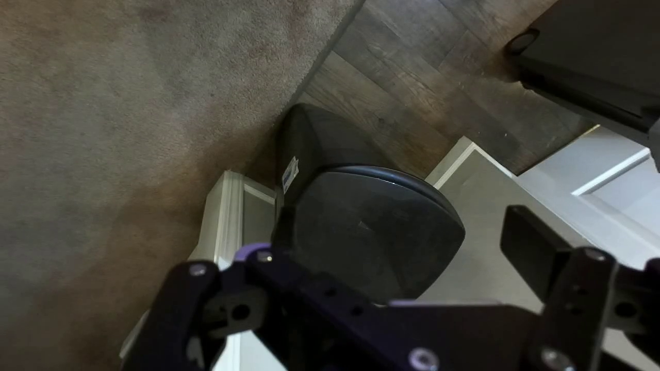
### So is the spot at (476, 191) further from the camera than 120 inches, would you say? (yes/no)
no

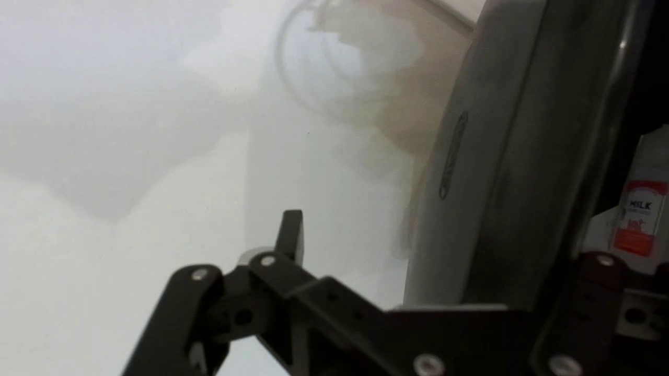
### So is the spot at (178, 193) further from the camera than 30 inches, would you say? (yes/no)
no

